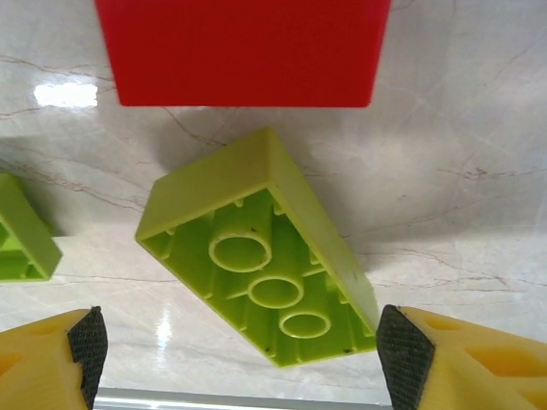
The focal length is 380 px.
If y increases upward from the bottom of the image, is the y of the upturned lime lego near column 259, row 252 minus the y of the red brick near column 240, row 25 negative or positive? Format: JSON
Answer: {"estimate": "negative"}
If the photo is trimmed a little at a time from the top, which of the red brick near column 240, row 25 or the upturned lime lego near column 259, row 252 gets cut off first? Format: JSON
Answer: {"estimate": "the red brick"}
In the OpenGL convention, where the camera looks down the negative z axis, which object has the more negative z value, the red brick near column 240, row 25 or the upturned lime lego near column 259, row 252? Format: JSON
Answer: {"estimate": "the upturned lime lego"}
